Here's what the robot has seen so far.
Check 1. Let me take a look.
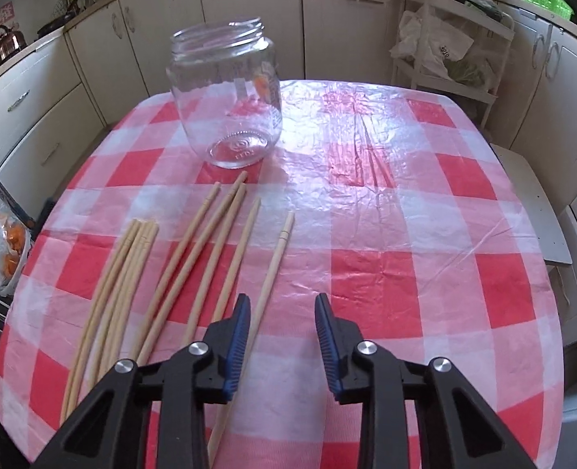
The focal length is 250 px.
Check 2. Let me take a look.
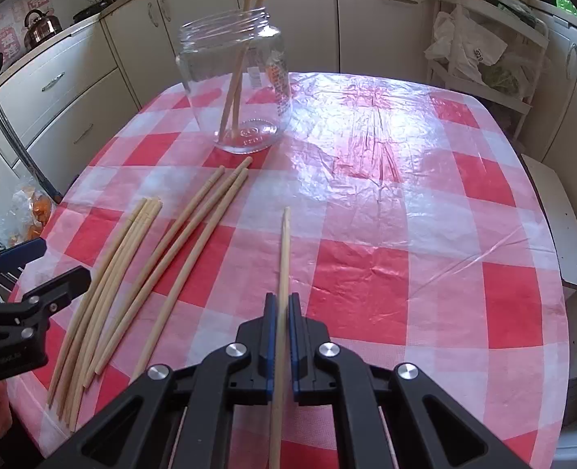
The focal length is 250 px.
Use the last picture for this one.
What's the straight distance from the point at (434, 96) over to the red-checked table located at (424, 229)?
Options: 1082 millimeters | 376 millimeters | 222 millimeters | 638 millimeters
222 millimeters

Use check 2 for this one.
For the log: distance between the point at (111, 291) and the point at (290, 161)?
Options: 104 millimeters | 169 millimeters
169 millimeters

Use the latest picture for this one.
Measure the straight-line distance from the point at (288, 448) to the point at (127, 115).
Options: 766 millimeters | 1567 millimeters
1567 millimeters

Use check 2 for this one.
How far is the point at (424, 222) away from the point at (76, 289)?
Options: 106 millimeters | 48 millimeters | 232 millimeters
232 millimeters

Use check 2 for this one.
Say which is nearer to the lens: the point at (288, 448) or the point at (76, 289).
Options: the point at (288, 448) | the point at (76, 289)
the point at (288, 448)

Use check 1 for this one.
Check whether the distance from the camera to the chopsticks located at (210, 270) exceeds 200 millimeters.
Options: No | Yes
No

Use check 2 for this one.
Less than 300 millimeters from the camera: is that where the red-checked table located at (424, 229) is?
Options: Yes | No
Yes

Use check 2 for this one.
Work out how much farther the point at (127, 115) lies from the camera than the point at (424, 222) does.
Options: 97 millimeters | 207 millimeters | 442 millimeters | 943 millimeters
943 millimeters

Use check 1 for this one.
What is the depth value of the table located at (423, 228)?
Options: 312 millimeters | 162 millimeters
162 millimeters

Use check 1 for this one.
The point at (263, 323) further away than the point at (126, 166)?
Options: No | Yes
No

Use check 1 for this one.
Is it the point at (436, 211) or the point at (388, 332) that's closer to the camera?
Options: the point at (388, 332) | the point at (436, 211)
the point at (388, 332)

